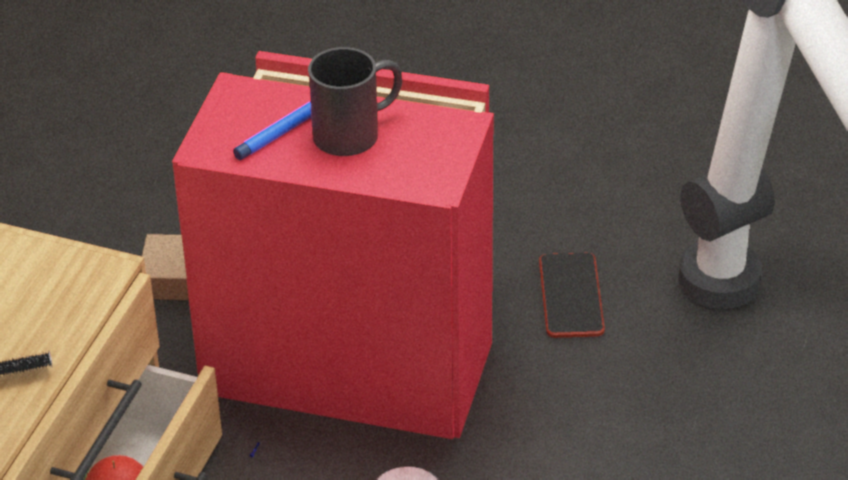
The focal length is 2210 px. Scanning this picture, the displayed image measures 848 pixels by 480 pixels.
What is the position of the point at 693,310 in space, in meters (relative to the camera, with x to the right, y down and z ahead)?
(0.331, 0.087, 2.715)

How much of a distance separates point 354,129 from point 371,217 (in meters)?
0.096

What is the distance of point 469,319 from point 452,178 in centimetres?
21.0

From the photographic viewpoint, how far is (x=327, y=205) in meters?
2.368

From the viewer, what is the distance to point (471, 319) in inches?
98.95

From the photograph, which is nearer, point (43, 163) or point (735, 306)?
point (735, 306)

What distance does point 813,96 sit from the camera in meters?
3.027

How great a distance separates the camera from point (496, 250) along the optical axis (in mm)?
2802

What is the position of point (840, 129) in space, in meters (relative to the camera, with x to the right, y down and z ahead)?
(0.560, -0.149, 2.972)

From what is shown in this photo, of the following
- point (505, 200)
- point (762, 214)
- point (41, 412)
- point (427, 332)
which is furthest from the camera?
point (505, 200)

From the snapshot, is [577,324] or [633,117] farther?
[633,117]

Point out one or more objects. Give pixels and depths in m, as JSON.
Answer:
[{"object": "marker", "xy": [272, 132], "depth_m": 2.402}, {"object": "mug", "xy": [347, 99], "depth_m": 2.340}]

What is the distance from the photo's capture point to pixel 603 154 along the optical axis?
294.1 centimetres

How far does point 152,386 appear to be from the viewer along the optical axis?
2.527 m

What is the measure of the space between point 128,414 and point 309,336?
9.58 inches

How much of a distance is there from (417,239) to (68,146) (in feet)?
2.549

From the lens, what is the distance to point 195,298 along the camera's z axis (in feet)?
8.255

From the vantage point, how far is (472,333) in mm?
2534
